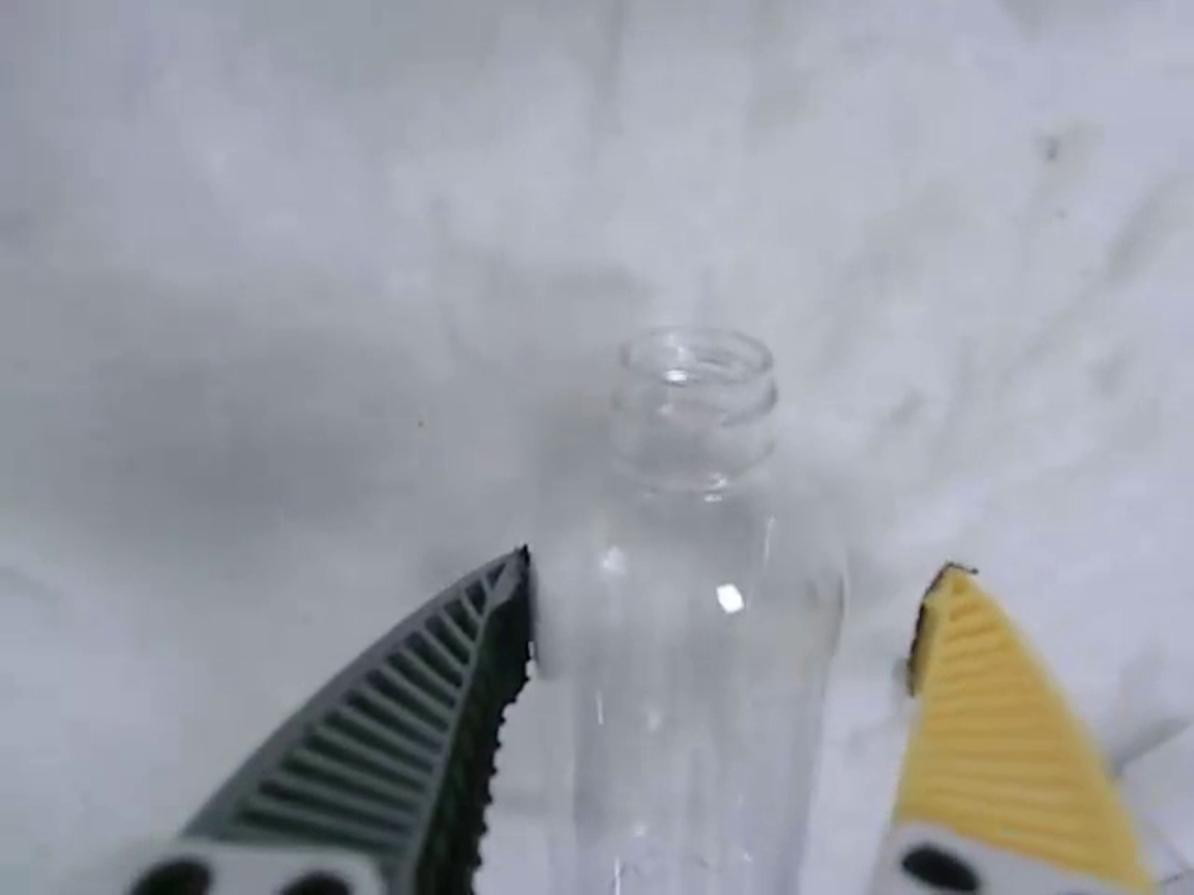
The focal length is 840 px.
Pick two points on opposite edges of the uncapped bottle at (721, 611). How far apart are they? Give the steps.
Real span ≈ 5.0 cm
Edges: (541, 611), (842, 611)
Span in the image = 842 - 541 = 301 px
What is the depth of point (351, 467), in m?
0.13
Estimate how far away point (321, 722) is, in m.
0.09
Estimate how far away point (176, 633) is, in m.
0.15
